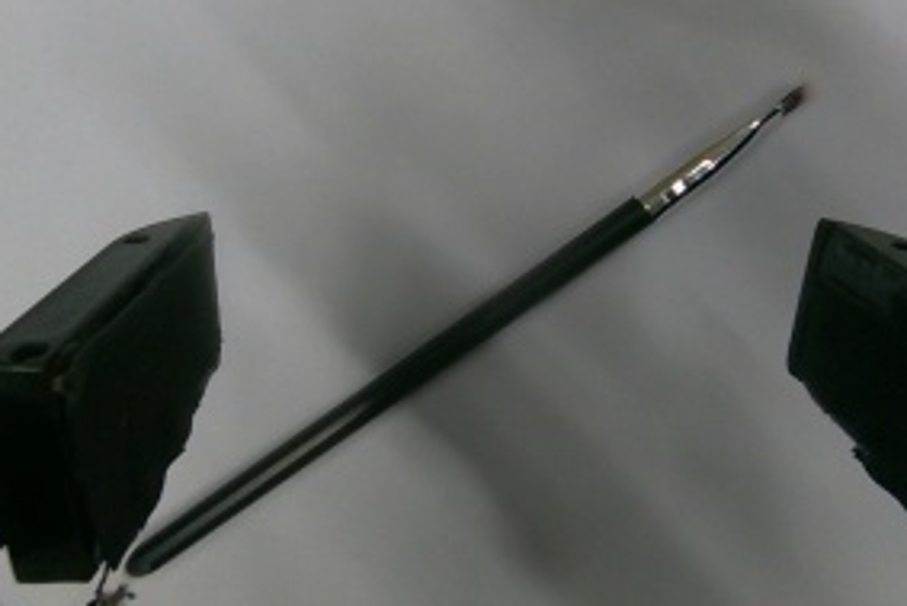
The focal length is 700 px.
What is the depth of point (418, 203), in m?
0.127
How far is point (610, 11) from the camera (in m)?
0.125
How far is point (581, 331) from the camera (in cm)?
12.7
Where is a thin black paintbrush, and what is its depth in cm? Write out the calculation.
Position in the image: (642, 213)
Endpoints: (128, 570), (803, 98)
Size in the image = √((803 − 128)² + (570 − 98)²) = 824 px
True size ≈ 15.1 cm
Depth = focal length × true size ÷ size in the image = 700 × 15.1 ÷ 824 = 12.8 cm
